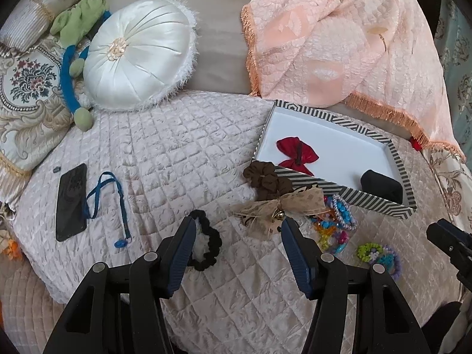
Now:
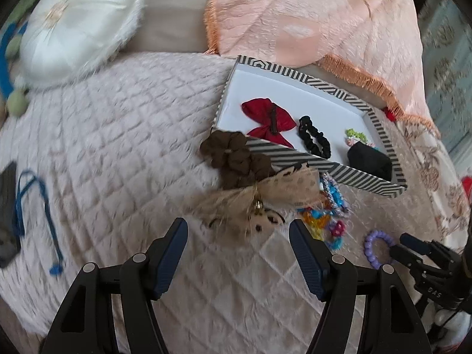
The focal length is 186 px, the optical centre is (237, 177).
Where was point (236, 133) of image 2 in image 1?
[268, 163]
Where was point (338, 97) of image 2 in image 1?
[360, 132]
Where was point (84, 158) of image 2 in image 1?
[154, 172]
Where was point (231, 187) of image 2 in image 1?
[263, 199]
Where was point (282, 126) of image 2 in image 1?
[306, 159]
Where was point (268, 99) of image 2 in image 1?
[297, 138]
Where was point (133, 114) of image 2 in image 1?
[193, 144]
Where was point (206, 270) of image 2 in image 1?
[238, 254]
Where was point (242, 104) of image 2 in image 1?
[277, 142]
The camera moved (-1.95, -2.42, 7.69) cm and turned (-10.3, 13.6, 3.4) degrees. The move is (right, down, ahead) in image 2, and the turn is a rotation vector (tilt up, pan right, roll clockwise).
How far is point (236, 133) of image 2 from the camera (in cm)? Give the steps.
Match in image 1: (268, 163)
Lens distortion: small
With the camera's turn undone = (268, 163) rotated by (10.3, -13.6, -3.4) degrees = (222, 128)
Disparity in x = 222 - 236 = -14 px
Pixels from centre = 222 - 237 = -15 px
Depth = (focal length * move right - pixels from centre * move ahead) / disparity = (186 * (-1.95) - (-15) * 7.69) / (-14) = (-362.7 - (-115.35)) / (-14) = -247.35 / (-14) = 17.7 cm
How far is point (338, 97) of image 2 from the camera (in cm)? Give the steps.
Match in image 1: (360, 132)
Lens distortion: too large to triangulate
Estimated depth ~ 34.1 cm
